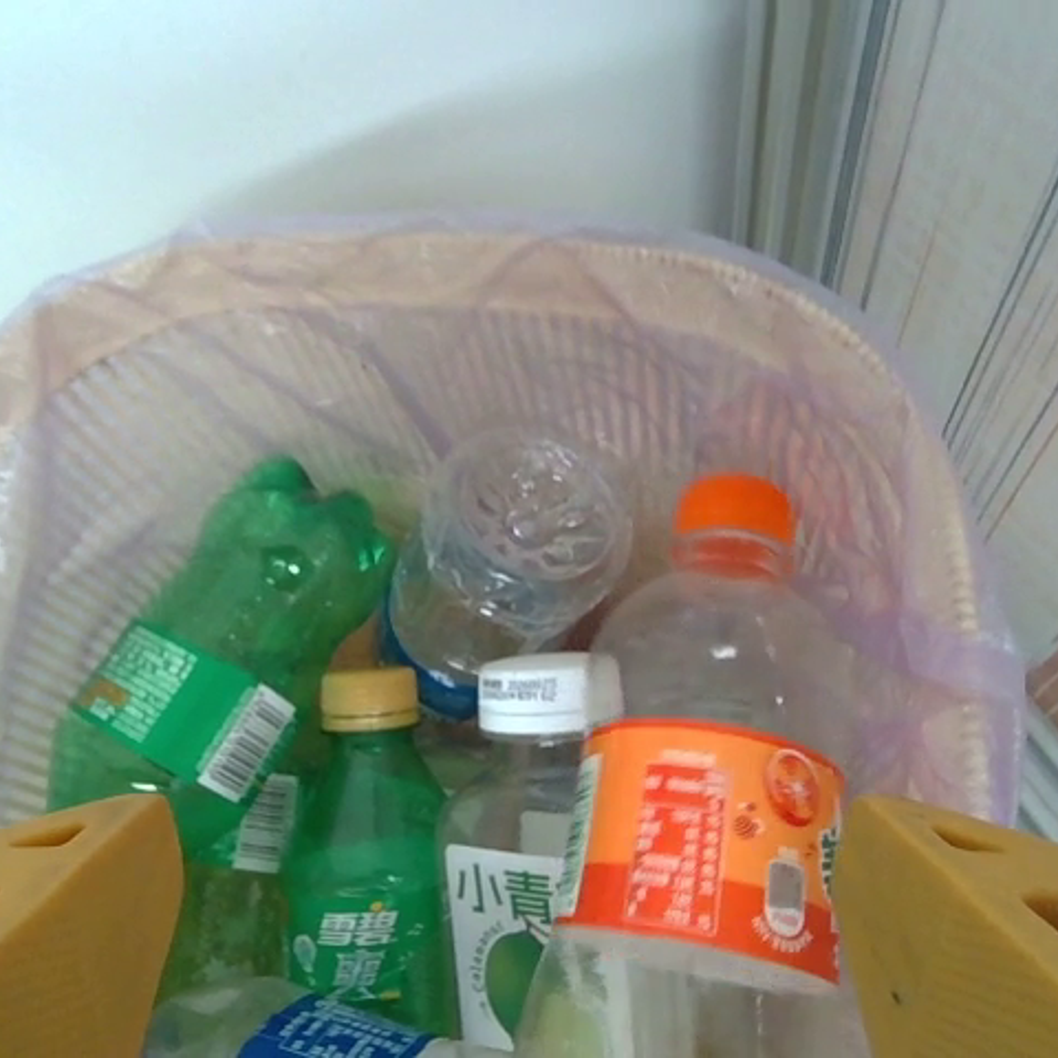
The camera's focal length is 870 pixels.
Would choosing the white cap at pixel (536,693) be an error if the request was for whichever of the white cap at pixel (536,693) and the green bottle at pixel (360,876) is further left in the image?
A: yes
B: no
=> A
Which way should the green bottle at pixel (360,876) be pushed to move it toward the nearest side edge of the photo, left or right?
A: right
B: left
=> B
